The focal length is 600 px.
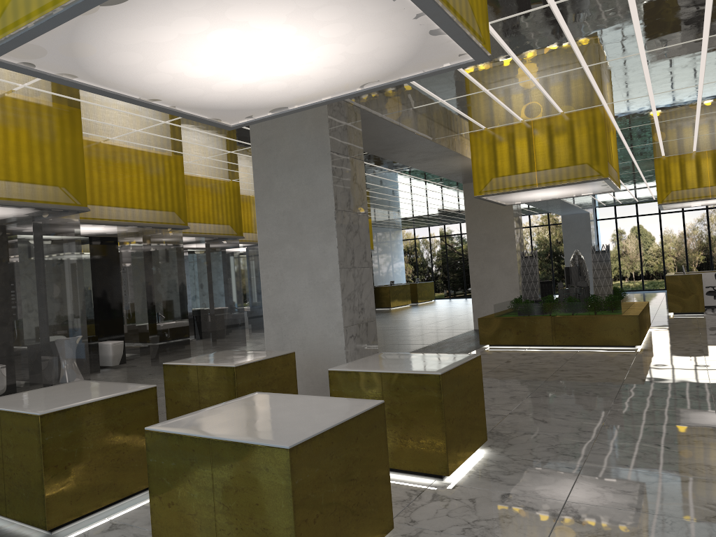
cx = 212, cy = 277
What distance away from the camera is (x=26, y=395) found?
6456mm

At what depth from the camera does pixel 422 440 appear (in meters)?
6.24

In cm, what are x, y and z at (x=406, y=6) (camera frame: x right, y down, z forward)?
(143, -199, 439)

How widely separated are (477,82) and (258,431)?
1062 cm

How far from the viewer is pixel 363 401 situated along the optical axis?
495 cm

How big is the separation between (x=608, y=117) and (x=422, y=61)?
42.6 ft

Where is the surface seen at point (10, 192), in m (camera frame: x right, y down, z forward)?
(-3.56, -1.49, 10.50)

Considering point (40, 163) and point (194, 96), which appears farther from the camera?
point (40, 163)

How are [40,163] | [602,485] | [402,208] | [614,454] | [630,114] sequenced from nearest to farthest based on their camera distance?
1. [602,485]
2. [614,454]
3. [40,163]
4. [630,114]
5. [402,208]

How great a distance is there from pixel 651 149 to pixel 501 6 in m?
16.4

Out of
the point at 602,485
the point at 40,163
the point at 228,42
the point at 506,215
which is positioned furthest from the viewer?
the point at 506,215

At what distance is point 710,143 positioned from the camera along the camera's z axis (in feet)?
66.2

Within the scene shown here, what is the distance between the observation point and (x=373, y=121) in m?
12.2

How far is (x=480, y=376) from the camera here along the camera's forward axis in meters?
7.20

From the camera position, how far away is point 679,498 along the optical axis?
537 cm

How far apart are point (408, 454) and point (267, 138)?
647 centimetres

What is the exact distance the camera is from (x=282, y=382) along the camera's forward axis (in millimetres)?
8601

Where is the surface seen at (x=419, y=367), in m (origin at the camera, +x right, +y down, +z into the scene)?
(2.26, 0.99, 6.56)

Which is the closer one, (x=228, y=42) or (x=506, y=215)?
(x=228, y=42)

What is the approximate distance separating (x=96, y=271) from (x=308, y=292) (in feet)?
29.5

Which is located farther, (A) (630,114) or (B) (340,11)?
(A) (630,114)

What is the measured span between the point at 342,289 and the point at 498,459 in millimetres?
3958

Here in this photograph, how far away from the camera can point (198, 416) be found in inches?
190
